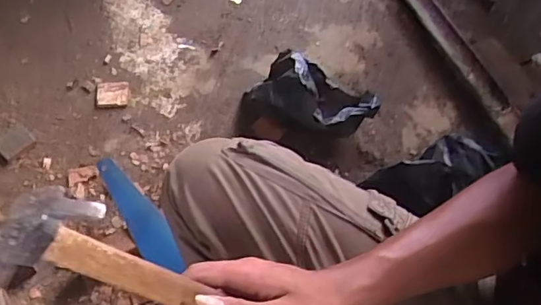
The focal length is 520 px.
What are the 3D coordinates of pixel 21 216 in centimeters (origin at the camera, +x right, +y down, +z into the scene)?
(-13.9, 3.6, 29.0)

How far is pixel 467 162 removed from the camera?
2.871 feet

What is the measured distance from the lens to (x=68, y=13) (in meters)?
1.08

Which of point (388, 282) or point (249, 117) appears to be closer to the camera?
point (388, 282)

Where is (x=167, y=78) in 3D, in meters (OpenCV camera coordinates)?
(-0.209, -0.150, 1.053)

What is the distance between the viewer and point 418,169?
2.828ft

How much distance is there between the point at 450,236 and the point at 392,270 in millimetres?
65

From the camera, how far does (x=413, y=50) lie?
1157 mm

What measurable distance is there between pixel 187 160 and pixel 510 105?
2.485ft

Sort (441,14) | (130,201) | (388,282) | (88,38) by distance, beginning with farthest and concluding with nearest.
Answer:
(441,14) → (88,38) → (130,201) → (388,282)

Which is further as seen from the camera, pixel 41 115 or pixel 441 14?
pixel 441 14

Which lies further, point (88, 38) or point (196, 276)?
point (88, 38)

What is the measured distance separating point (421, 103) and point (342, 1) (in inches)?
13.39

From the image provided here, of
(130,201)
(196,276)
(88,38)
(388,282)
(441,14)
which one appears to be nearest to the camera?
(196,276)

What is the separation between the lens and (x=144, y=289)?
1.152 feet

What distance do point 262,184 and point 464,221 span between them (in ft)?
0.63

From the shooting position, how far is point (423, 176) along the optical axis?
34.06 inches

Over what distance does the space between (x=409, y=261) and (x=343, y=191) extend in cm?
12.7

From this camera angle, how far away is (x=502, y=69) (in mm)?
1087

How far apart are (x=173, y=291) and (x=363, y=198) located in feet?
0.84

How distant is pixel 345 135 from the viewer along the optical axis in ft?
3.24

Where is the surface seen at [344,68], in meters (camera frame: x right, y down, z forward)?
(0.160, -0.181, 1.128)

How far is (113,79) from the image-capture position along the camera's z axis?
3.390ft
